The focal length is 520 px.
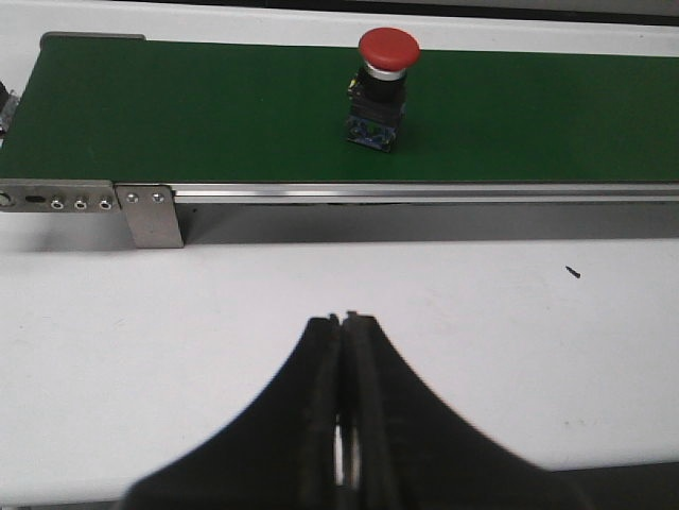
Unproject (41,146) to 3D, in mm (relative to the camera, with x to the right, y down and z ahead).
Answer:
(-194, -55, 341)

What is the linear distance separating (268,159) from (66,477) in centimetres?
22.1

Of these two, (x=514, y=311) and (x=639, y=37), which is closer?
(x=514, y=311)

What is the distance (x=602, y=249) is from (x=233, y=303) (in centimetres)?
29.6

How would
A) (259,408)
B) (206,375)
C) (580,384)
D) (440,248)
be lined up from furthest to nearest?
1. (440,248)
2. (580,384)
3. (206,375)
4. (259,408)

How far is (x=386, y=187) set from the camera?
35.2cm

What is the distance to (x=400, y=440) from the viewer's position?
0.070 meters

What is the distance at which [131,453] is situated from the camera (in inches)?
11.86

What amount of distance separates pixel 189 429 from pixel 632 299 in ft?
1.088

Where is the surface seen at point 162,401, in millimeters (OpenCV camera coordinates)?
(-109, 104, 320)

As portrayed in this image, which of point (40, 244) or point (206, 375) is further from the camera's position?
point (40, 244)

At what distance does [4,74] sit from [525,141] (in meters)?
0.459

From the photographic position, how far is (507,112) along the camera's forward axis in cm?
40.7

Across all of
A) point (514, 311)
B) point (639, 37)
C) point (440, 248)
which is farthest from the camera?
point (639, 37)

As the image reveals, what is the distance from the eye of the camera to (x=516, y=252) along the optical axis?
0.415m

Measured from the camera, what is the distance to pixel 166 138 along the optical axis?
0.356m

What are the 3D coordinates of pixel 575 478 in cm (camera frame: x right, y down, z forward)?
(14.2, 14.9, 31.7)

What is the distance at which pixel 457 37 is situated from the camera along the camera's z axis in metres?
0.586

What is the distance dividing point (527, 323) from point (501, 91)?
0.184 metres

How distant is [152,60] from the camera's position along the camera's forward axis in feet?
1.325

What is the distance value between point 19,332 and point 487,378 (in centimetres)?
30.6

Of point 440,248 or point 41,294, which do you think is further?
point 440,248

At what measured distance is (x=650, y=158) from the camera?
0.390 metres
